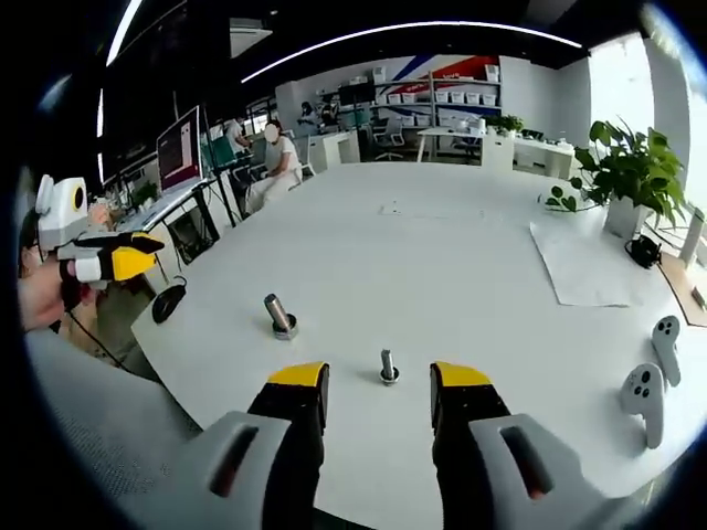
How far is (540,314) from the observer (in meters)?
0.269

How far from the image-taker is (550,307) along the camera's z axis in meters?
0.274

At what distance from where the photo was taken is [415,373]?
0.778ft

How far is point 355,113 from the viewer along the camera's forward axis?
3.588 metres

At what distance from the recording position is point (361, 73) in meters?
4.341

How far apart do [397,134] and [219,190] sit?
3.900m

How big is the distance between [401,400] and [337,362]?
0.089m

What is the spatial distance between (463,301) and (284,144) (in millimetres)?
2549

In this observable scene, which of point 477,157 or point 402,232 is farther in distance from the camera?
point 477,157

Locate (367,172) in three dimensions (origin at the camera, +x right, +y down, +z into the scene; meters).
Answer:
(-0.022, -0.387, 0.954)

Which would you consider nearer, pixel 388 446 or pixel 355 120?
pixel 388 446

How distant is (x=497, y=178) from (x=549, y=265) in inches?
22.50

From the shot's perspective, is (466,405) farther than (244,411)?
No

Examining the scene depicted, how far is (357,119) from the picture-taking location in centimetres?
372.2

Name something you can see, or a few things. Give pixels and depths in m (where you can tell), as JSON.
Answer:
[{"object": "monitor desk", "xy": [177, 195], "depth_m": 0.482}, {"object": "paper sheet", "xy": [586, 265]}, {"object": "thin bolt", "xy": [388, 366], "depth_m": 0.214}, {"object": "thick stud", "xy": [280, 315], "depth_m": 0.274}, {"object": "potted plant", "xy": [630, 177]}, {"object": "black mouse", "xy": [168, 301]}]

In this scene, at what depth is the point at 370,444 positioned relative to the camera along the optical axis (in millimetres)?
175

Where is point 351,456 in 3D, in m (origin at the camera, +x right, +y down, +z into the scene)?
(-0.020, 0.186, 0.165)

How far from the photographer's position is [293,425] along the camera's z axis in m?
0.056
